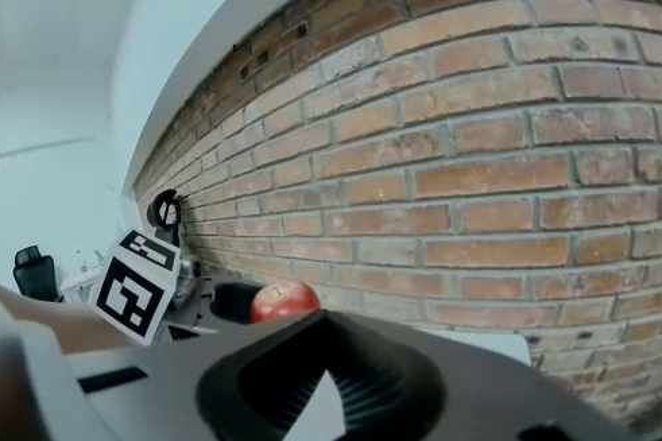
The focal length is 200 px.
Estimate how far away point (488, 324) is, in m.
0.28
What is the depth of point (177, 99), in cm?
50.2
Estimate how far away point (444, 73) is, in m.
0.24
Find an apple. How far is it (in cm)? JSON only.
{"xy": [282, 298], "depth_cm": 19.4}
